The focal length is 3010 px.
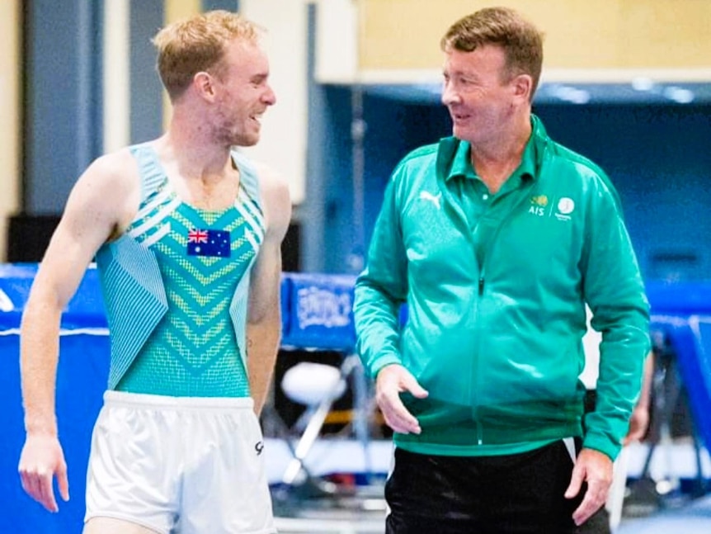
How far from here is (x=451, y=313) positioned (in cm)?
530

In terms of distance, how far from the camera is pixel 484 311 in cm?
527

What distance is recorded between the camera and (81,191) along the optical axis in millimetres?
5496

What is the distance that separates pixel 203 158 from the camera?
575cm

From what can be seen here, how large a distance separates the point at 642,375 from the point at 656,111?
2311 cm

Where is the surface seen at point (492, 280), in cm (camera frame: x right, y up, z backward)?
(24, -2, -531)

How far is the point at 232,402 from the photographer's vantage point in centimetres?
562

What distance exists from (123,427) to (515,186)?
84 centimetres

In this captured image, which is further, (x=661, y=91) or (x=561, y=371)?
(x=661, y=91)

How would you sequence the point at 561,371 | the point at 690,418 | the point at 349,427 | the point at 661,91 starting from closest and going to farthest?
1. the point at 561,371
2. the point at 690,418
3. the point at 349,427
4. the point at 661,91

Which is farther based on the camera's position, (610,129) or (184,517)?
(610,129)

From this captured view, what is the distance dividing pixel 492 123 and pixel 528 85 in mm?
110

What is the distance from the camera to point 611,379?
5.29 meters

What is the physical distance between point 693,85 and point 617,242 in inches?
711

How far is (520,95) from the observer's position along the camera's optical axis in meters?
5.43

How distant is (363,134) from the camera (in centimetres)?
2570

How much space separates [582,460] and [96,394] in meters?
2.96

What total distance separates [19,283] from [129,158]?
227 cm

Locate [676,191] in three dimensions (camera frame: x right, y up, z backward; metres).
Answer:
(3.03, 0.71, -28.36)

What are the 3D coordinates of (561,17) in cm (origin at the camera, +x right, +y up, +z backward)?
(147, 178, -2150)

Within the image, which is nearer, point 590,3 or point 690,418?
point 690,418

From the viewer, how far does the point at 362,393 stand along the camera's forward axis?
16.0 m

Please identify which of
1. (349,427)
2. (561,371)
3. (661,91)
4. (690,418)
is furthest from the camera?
(661,91)
